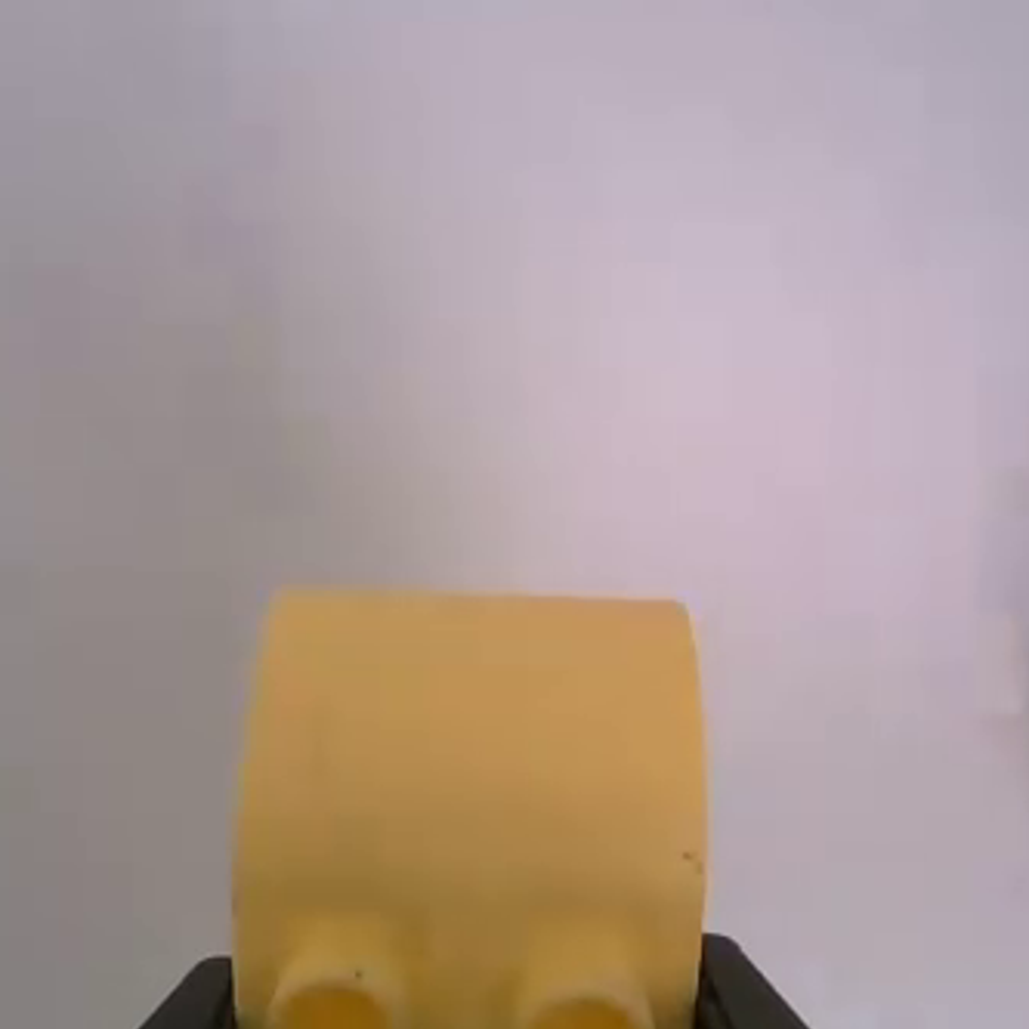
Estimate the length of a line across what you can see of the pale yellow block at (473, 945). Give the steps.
Actual span ≈ 3.1 cm
Edge pixels: (235, 937), (698, 954)
Span in the image = √((698 - 235)² + (954 - 937)²) = 463 px
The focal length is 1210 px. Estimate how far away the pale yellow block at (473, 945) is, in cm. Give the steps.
Depth = focal length × actual span / span in the image = 1210 × 3.1 / 463 = 8.1 cm
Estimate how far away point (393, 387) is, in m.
0.150
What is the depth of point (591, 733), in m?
0.082
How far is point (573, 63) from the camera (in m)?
0.145
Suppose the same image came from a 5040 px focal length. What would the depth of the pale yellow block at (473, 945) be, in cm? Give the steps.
Depth = focal length × actual span / span in the image = 5040 × 3.1 / 463 = 33.7 cm
